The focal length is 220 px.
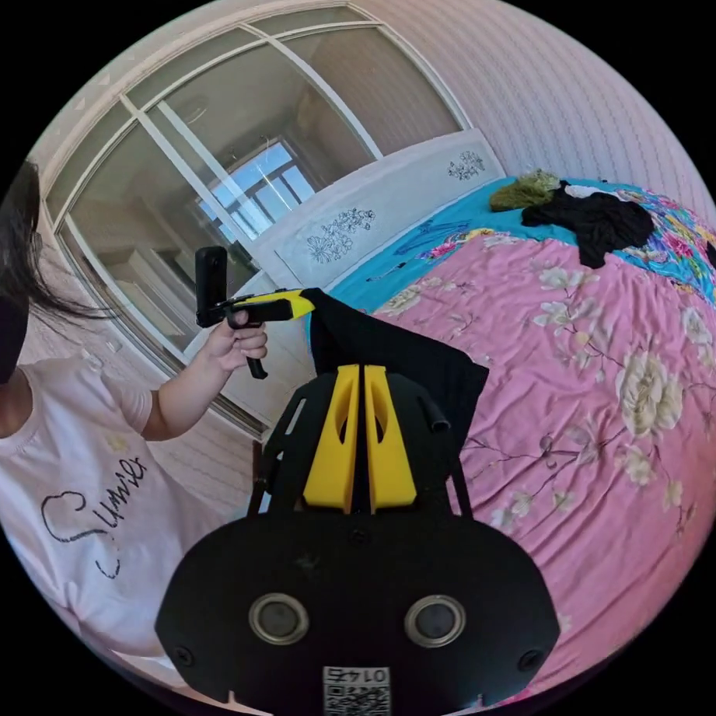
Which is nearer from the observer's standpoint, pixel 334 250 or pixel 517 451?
pixel 517 451

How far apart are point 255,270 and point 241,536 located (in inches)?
52.67

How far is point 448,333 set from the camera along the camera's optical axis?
19.58 inches

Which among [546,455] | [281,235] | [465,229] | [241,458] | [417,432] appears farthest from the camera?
[241,458]

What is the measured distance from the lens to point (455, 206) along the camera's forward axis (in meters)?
1.113

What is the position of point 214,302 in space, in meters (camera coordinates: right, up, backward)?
(-0.204, 0.081, -0.269)

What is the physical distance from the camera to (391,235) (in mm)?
1156

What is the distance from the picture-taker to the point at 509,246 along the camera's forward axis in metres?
0.580

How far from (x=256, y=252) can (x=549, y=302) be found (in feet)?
4.033

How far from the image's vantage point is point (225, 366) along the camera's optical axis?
319 mm

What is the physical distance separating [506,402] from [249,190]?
56.58 inches

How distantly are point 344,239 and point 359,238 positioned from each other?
3.31 inches

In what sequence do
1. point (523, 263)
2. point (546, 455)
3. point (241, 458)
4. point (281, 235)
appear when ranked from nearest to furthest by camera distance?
point (546, 455) < point (523, 263) < point (281, 235) < point (241, 458)

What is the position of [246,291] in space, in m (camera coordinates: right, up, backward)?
(-0.627, 0.381, -1.116)

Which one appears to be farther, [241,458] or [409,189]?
[241,458]

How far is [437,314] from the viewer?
57.3 cm

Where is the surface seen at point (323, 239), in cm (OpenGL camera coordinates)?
(-18.6, 63.1, -106.8)

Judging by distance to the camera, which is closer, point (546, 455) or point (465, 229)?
point (546, 455)

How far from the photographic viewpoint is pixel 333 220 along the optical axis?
1040 mm

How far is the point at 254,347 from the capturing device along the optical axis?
0.963 feet

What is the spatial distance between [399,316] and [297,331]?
2.927 ft

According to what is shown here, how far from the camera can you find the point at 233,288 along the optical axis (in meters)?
1.144

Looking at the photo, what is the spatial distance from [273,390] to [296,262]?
0.907 metres
